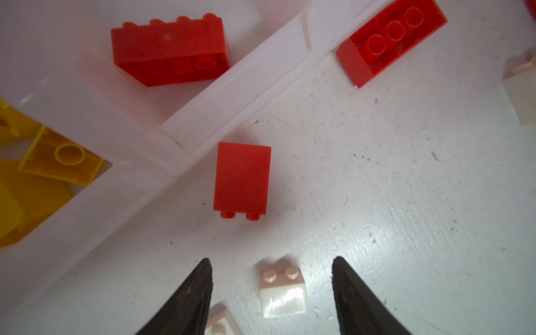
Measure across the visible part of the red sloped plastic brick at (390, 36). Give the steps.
Real size ~ 3.0 cm
Opposite edges: (375, 16), (403, 54)
Size in the image = sqrt((403 - 375)**2 + (54 - 16)**2) = 47 px
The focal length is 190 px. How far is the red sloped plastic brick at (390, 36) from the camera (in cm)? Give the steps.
Distance from the camera = focal length * real size / size in the image = 190 * 3.0 / 47 = 12.1 cm
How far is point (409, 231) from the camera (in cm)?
14.7
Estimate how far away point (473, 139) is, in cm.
14.9
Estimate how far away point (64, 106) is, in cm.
6.9
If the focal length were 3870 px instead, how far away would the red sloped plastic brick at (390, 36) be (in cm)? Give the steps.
Distance from the camera = focal length * real size / size in the image = 3870 * 3.0 / 47 = 247.0 cm
